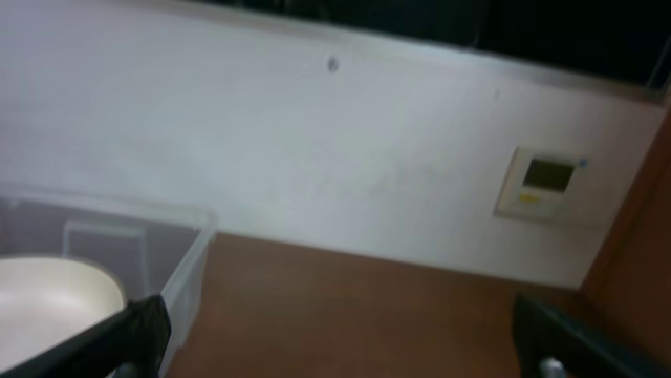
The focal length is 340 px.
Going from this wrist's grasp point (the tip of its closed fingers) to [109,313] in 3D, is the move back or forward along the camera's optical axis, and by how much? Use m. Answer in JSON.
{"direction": "forward", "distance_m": 0.248}

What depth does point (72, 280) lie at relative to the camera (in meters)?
0.37

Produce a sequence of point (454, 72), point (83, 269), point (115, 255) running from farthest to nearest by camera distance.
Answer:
point (454, 72)
point (115, 255)
point (83, 269)

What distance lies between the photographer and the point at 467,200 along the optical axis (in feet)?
2.03

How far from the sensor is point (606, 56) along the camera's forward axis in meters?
0.60

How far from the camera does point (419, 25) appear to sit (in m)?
0.59

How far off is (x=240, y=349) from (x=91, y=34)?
0.54 metres

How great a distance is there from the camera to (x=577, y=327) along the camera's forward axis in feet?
0.23

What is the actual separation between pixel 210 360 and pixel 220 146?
349 mm

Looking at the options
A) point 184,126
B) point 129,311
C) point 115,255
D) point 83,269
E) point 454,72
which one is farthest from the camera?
point 184,126

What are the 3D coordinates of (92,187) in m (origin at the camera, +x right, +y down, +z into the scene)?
(-0.449, -0.001, 0.632)

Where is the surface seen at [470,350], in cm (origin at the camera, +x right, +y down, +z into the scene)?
(19.1, 22.5, 46.9)

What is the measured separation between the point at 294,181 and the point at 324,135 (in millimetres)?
99

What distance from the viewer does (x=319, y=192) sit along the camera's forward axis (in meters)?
0.62

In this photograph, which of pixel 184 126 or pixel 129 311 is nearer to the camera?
pixel 129 311

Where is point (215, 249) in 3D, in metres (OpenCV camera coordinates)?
(-0.204, 0.107, 0.592)

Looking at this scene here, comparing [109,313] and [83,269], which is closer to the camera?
[109,313]

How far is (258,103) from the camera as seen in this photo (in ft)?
1.88

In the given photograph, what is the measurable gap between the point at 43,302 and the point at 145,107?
339mm

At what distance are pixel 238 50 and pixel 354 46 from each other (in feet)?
0.61

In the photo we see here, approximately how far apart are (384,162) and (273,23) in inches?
11.42

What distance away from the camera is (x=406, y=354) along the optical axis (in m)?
0.44

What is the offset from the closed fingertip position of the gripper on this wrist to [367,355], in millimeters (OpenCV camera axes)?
(44, 177, 334)

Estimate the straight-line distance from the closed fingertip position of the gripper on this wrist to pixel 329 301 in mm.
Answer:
442

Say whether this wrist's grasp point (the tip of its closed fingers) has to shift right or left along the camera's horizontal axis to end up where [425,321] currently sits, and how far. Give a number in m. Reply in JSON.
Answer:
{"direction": "right", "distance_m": 0.139}

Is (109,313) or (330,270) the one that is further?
(330,270)

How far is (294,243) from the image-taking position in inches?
25.87
